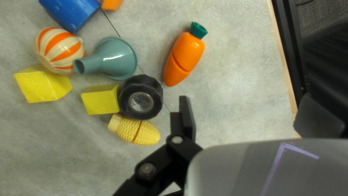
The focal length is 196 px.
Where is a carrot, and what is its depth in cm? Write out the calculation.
Pixel: (186, 54)
Opposite edges: (168, 86), (201, 25)
Apparent size = √((201 − 168)² + (86 − 25)²) = 69 px
Actual size ≈ 8.1 cm
Depth = focal length × actual size / apparent size = 196 × 8.1 / 69 = 23.0 cm
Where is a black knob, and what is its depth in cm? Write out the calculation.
Pixel: (141, 100)
Opposite edges: (133, 118), (151, 77)
Apparent size = √((151 − 133)² + (118 − 77)²) = 45 px
Actual size ≈ 5.8 cm
Depth = focal length × actual size / apparent size = 196 × 5.8 / 45 = 25.3 cm
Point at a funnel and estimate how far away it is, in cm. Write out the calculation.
Pixel: (118, 58)
Opposite edges: (103, 73), (108, 37)
Apparent size = √((108 − 103)² + (73 − 37)²) = 36 px
Actual size ≈ 4.2 cm
Depth = focal length × actual size / apparent size = 196 × 4.2 / 36 = 22.9 cm
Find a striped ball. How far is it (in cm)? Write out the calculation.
Pixel: (58, 49)
Opposite edges: (48, 69), (67, 31)
Apparent size = √((67 − 48)² + (69 − 31)²) = 42 px
Actual size ≈ 4.5 cm
Depth = focal length × actual size / apparent size = 196 × 4.5 / 42 = 21.0 cm
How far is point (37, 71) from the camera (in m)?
0.225
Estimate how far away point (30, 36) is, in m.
0.230
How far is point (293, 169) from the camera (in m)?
0.070
